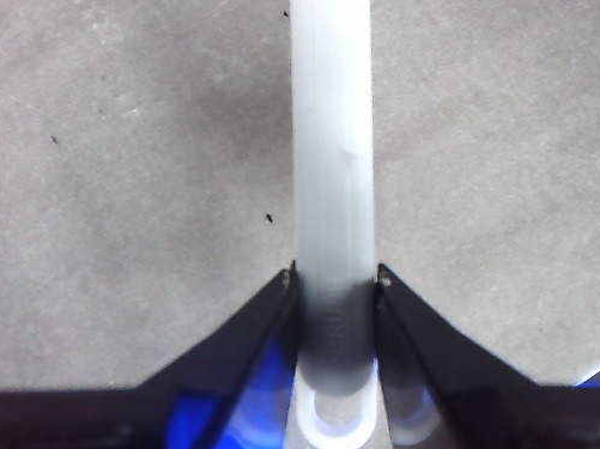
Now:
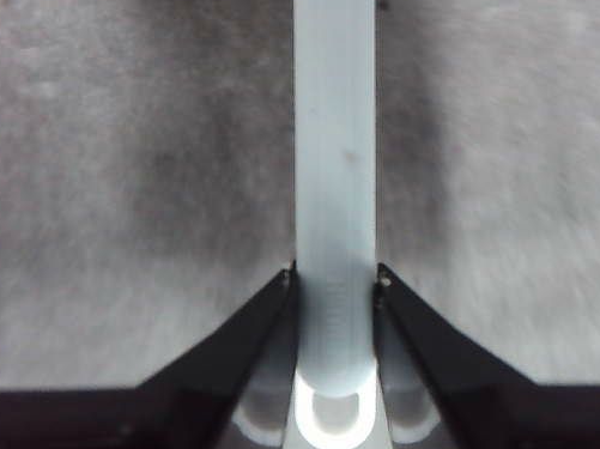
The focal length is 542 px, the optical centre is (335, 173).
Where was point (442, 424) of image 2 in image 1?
on the gripper
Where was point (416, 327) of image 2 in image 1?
on the gripper
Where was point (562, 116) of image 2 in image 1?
[397, 32]
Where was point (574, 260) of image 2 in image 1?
[432, 100]
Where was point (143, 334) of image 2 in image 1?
[220, 209]
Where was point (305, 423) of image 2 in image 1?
moved
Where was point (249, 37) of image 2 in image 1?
[222, 53]
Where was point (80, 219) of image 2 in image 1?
[171, 166]
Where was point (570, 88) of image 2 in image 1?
[396, 17]
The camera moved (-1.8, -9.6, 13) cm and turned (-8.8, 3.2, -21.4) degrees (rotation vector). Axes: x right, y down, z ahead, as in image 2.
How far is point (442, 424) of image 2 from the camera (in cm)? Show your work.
Same point in image 1: it moves with the camera, so can't triangulate
Depth ≈ 7.8 cm
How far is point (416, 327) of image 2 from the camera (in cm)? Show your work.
Same point in image 1: it moves with the camera, so can't triangulate
Depth ≈ 9.7 cm
